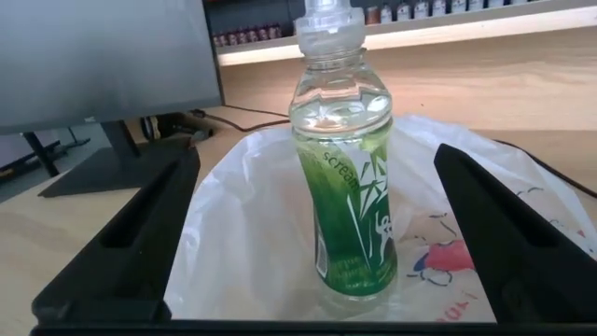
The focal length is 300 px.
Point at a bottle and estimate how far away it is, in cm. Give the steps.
Position in the image: (347, 177)
Edge pixels: (297, 151), (386, 148)
Apparent span = sqrt((386 - 297)^2 + (151 - 148)^2) = 89 px
Physical span ≈ 5.6 cm
Distance from the camera = focal length * physical span / apparent span = 300 * 5.6 / 89 = 18.9 cm
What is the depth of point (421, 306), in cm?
24.4
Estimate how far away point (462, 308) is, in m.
0.24
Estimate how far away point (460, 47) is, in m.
0.44
